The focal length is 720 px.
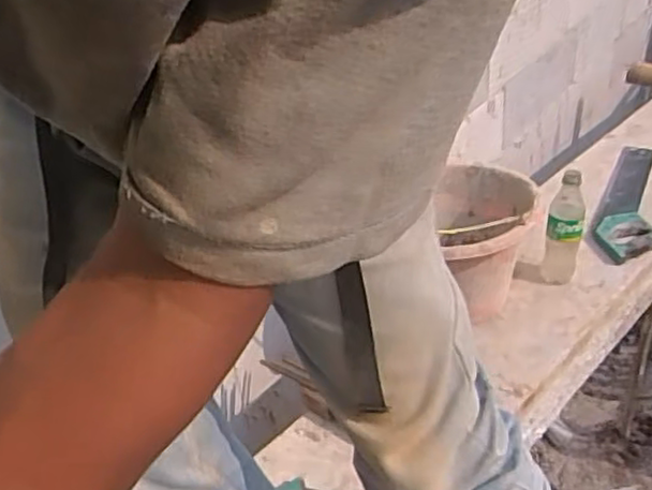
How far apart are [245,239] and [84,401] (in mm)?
83

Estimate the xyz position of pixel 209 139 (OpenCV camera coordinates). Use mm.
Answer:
(-37, -32, 227)

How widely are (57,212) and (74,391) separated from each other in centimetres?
27.6

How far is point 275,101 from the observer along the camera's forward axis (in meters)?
0.22

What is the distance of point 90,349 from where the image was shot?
0.858 feet

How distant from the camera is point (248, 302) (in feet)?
0.88

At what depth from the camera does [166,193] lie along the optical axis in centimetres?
24.1

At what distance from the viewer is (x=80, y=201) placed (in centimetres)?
50.1

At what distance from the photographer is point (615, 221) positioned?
4.727 feet

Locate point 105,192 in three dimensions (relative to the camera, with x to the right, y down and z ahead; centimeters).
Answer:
(-15.3, -3.5, 49.9)

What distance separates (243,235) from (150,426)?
80 millimetres

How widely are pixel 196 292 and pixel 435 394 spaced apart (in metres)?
0.34

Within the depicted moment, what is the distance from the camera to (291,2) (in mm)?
201

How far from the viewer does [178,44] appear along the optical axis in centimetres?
22.7

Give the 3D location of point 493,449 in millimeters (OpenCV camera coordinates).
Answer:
(136, 167, 572)

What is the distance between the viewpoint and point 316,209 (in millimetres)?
254
